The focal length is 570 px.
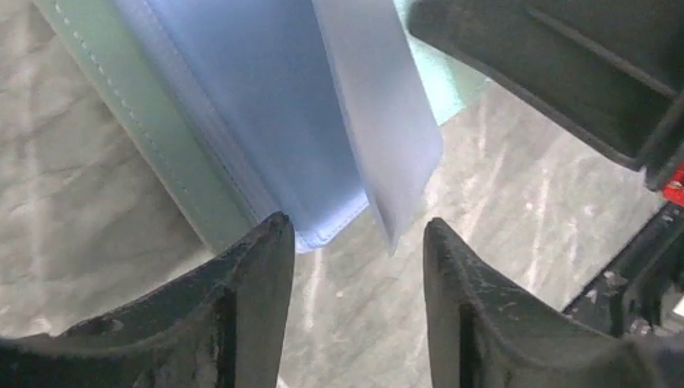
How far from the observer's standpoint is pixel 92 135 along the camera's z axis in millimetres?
135

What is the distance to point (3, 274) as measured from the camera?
5.26 inches

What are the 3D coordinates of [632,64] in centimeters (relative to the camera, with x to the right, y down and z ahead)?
(7.6, -3.4, 14.1)

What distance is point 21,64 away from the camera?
123 millimetres

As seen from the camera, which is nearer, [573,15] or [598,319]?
[573,15]

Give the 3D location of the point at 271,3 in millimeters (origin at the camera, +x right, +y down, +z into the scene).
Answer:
(-16, -45, 133)

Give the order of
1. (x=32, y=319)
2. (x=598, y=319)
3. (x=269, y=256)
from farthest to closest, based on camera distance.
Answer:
(x=598, y=319) → (x=32, y=319) → (x=269, y=256)

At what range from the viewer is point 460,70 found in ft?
0.651

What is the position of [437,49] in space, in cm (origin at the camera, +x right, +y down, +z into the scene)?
(3.3, -4.9, 18.9)

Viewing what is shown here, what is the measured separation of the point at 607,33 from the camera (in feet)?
0.472

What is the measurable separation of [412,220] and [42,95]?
127 mm

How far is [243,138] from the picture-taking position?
0.458 feet

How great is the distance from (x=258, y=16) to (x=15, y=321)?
0.091 m

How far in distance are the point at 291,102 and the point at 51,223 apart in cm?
6.3

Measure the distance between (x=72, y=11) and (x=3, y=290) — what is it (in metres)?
0.065

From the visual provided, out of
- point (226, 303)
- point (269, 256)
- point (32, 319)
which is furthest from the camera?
point (32, 319)

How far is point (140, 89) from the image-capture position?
0.448 ft

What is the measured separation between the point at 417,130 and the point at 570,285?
16.6 cm

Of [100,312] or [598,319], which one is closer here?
[100,312]

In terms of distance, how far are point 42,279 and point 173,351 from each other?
0.090 meters

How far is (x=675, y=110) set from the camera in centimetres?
13.5

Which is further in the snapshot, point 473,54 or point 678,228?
point 678,228

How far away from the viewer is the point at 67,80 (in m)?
0.129
